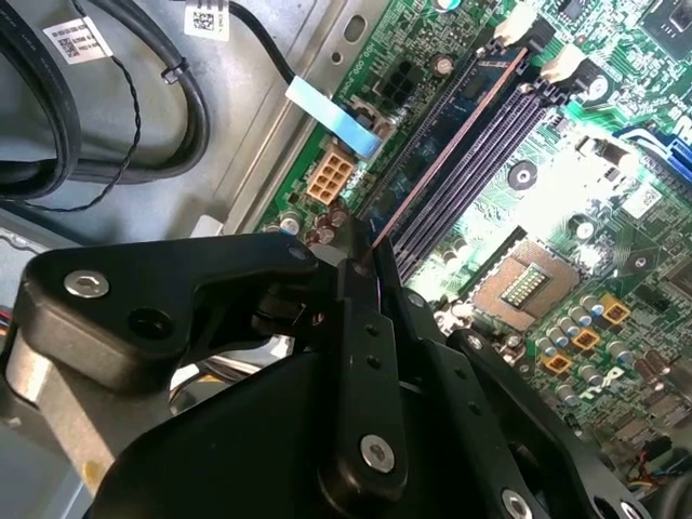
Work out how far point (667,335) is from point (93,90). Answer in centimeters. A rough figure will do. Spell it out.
Twenty-nine centimetres.
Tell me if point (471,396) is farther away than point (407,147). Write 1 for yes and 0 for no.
0
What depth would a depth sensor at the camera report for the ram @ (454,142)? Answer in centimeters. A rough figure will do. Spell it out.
Fifteen centimetres.
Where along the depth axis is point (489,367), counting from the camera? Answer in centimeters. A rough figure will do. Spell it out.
Eleven centimetres.
